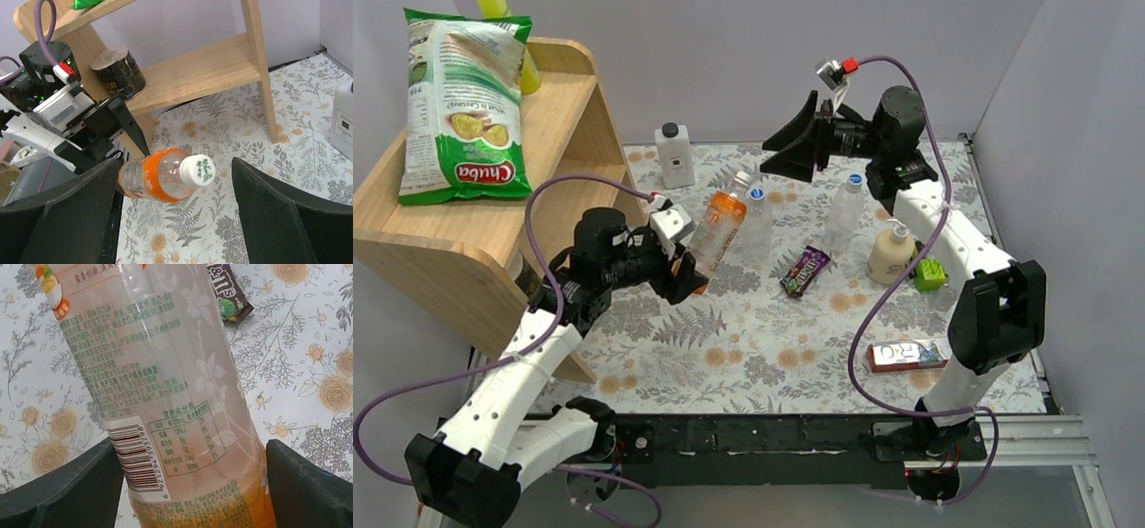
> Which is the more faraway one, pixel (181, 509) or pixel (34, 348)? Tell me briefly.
Pixel (34, 348) is the farther one.
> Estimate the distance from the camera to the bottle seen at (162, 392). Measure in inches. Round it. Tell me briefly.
Maybe 4 inches.
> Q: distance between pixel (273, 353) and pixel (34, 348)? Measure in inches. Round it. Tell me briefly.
Around 11 inches.
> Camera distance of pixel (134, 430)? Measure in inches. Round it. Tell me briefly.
Around 5 inches.
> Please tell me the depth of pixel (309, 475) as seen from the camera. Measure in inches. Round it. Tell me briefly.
About 4 inches.
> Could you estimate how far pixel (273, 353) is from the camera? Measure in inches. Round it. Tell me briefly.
I'd say 16 inches.
